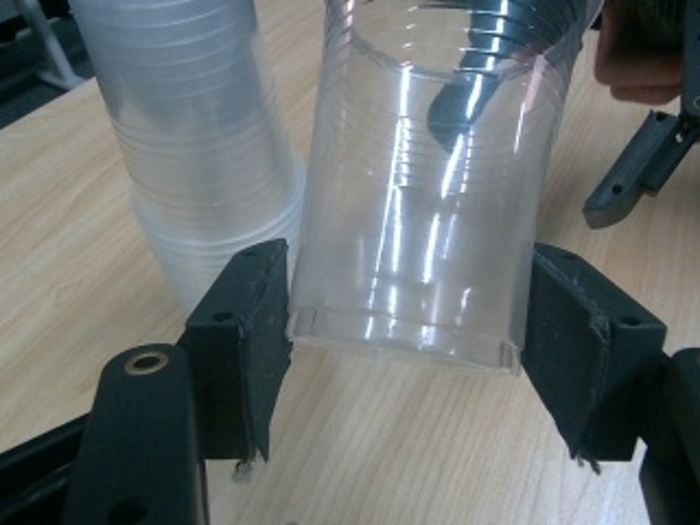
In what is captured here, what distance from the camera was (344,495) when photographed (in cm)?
19.9

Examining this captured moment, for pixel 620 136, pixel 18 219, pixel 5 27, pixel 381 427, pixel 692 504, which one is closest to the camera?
pixel 692 504

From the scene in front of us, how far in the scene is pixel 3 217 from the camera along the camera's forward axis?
0.324m

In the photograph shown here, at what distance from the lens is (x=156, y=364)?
0.069 m

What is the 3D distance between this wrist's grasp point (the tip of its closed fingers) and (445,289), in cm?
3.5

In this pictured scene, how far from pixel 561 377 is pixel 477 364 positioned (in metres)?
0.015

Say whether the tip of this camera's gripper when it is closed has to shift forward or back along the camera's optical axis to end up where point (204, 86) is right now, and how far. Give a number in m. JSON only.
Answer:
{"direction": "forward", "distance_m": 0.029}

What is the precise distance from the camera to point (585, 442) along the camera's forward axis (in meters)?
0.076

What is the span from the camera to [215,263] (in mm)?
182

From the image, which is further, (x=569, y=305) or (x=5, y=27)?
(x=5, y=27)

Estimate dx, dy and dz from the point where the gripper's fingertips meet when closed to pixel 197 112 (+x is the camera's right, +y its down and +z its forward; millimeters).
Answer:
(-58, -53, 33)

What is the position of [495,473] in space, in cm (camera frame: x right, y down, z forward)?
(6.3, 9.1, 20.2)

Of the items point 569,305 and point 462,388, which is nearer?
point 569,305

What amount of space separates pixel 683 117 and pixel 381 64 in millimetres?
123

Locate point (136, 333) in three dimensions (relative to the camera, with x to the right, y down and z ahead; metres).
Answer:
(-0.115, 0.038, 0.258)

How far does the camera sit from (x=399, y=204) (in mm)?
80

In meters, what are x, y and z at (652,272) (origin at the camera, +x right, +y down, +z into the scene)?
(0.176, 0.006, 0.271)

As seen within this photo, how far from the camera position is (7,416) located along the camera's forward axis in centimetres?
22.9

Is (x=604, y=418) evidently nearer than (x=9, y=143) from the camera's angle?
Yes

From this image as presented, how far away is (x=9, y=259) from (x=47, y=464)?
293 millimetres

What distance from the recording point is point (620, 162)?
15.3 centimetres

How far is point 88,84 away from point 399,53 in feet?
1.506

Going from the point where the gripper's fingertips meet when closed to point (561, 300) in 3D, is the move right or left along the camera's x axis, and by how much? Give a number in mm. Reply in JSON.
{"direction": "right", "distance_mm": 25}

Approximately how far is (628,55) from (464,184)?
7.35 inches

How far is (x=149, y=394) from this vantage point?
6.2 centimetres

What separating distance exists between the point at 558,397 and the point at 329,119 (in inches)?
2.52

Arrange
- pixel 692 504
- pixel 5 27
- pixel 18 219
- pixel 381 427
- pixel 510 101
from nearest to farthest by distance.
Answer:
pixel 692 504, pixel 510 101, pixel 381 427, pixel 18 219, pixel 5 27
